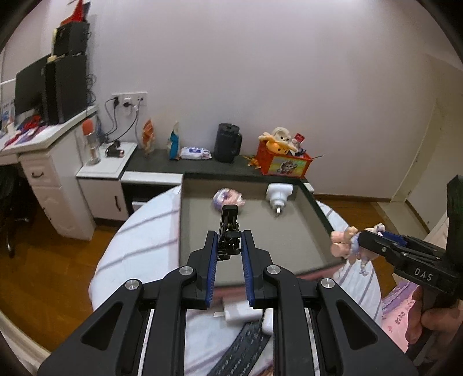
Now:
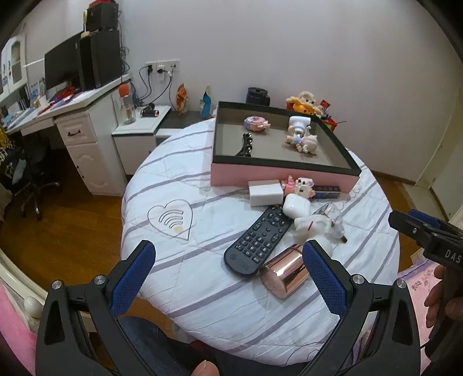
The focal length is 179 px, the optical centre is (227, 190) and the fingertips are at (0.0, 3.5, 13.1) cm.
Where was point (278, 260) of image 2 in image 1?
out of view
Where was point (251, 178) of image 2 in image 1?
[226, 294]
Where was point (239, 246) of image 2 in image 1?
[219, 371]
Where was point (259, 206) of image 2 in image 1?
[236, 323]
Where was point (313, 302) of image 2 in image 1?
out of view
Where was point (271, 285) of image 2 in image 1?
out of view
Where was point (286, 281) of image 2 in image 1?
out of view
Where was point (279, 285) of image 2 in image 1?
out of view
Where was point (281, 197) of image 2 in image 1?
[260, 315]
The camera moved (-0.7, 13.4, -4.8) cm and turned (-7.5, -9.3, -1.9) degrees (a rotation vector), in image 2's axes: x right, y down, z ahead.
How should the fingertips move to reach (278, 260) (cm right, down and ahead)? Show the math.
Same point in image 1: out of view, so can't triangulate
Estimated depth ~ 17.7 cm
Right of the camera ~ 5.5 cm
Down from the camera ~ 7.7 cm
Offset = (right, down, depth) - fingertips = (5.5, 7.7, 17.7) - (0.0, 3.5, 13.1) = (5.5, 4.2, 4.6) cm
Between the fingers? no
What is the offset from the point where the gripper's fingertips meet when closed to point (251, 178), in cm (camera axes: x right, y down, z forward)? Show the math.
Same point in image 1: (226, 294)
Lens distortion: too large to triangulate
Estimated depth ~ 27.7 cm
Right of the camera = (x - centre x) * depth / focal length = (251 - 227) * 27.7 / 179 = 3.7 cm
Down from the camera = (y - centre y) * depth / focal length = (178 - 190) * 27.7 / 179 = -1.9 cm
Offset = (right, down, depth) - fingertips = (3.7, -1.9, 27.7) - (0.0, 3.5, 13.1) = (3.7, -5.4, 14.6) cm
Between the fingers? no
